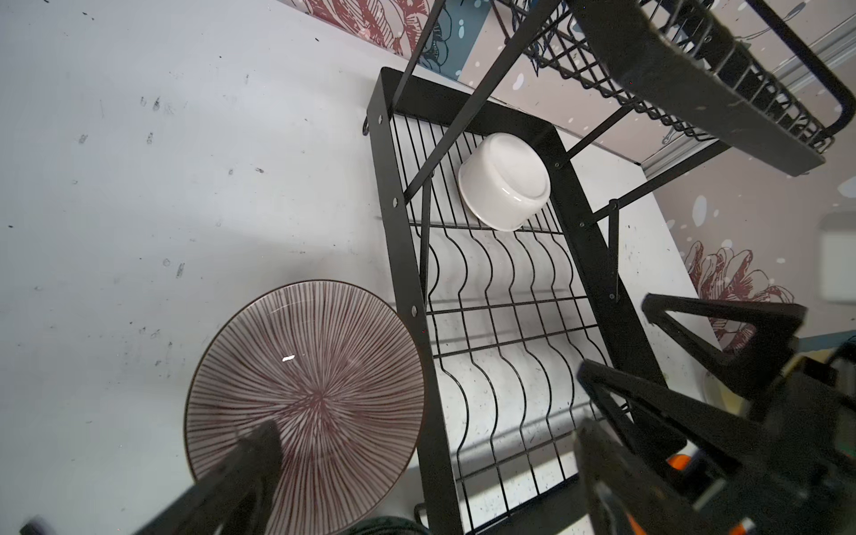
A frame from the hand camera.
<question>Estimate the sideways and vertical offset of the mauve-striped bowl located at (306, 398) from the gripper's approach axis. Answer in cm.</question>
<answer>7.5 left; 7.0 down</answer>
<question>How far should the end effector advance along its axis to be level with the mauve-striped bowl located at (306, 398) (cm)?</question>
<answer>7.4</answer>
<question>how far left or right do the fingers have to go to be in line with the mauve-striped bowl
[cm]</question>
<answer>7.5 left</answer>
